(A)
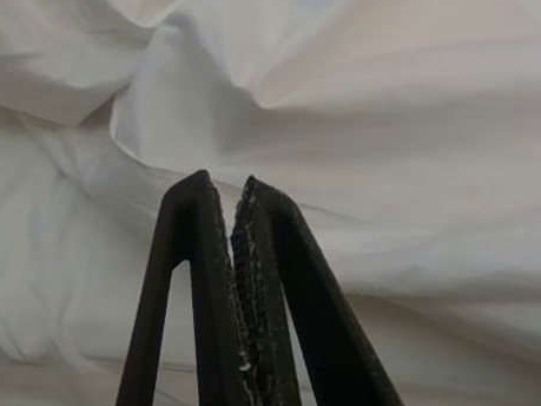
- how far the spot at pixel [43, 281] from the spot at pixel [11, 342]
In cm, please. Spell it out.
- Three centimetres.
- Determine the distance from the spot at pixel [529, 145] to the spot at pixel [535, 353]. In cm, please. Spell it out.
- Six centimetres.
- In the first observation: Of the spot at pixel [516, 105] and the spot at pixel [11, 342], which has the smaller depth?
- The spot at pixel [516, 105].
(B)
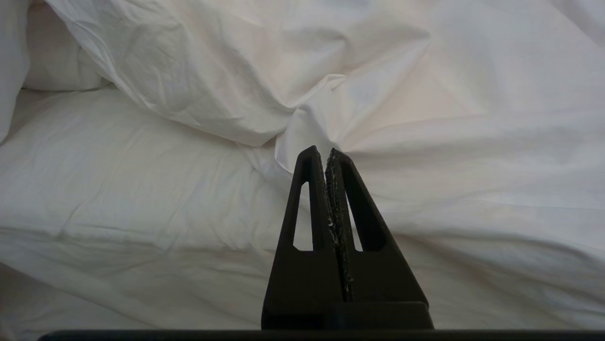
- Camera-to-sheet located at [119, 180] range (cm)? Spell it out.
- Thirty centimetres.
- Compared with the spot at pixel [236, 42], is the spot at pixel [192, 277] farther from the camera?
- Yes.
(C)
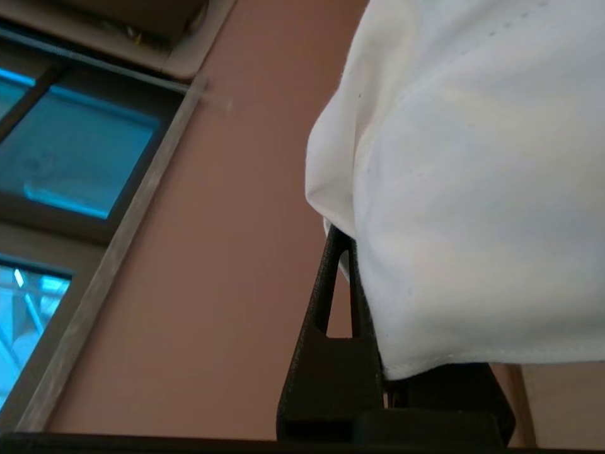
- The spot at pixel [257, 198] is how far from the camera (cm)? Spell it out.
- One hundred eleven centimetres.
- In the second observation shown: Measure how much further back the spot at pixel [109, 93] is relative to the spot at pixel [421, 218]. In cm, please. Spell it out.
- Nineteen centimetres.
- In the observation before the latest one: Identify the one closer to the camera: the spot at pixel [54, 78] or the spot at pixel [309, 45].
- The spot at pixel [309, 45].
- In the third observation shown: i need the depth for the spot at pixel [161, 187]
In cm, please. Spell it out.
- One hundred four centimetres.
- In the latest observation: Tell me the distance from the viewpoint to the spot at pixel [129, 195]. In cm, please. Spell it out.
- One hundred one centimetres.
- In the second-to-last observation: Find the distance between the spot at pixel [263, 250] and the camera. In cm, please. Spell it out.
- Twenty-seven centimetres.
